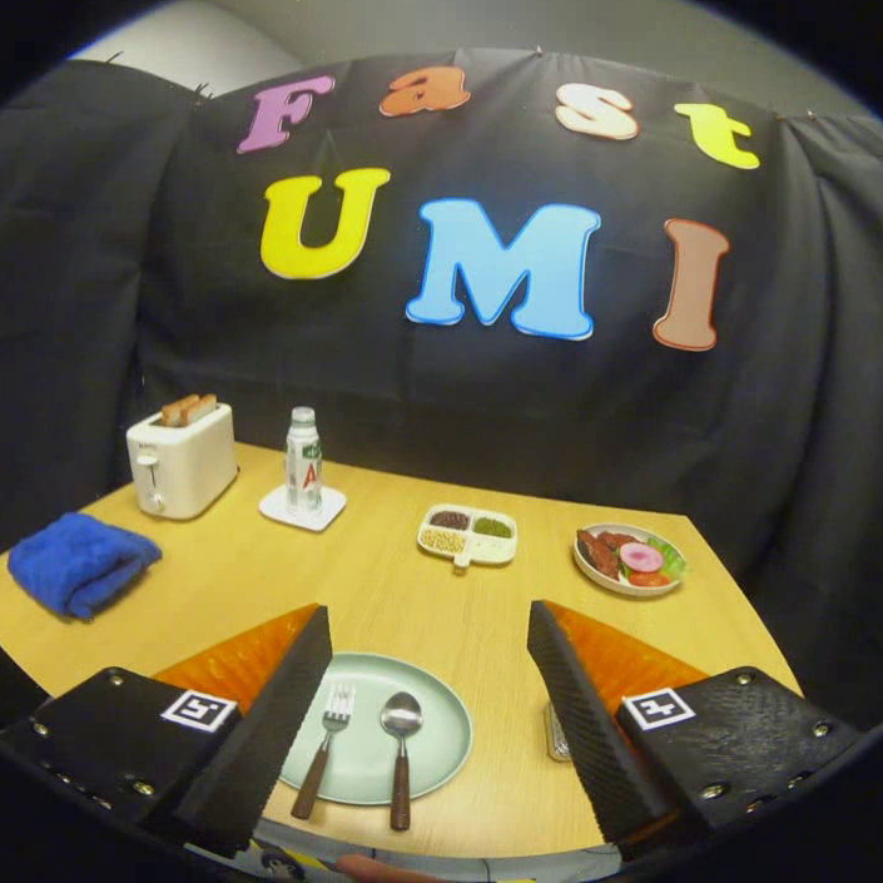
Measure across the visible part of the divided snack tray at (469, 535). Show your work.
True size ~ 16.2 cm
Edges: (418, 531), (516, 545)
Size in pixels = sqrt((516 - 418)**2 + (545 - 531)**2) = 99 px
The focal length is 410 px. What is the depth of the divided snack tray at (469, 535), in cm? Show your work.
Distance from the camera = focal length * true size / size in pixels = 410 * 16.2 / 99 = 67.1 cm
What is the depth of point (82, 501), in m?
0.980
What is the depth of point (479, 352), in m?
0.804
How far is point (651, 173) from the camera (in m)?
0.586
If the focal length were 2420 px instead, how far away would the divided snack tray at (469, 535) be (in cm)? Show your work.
Distance from the camera = focal length * true size / size in pixels = 2420 * 16.2 / 99 = 396.0 cm
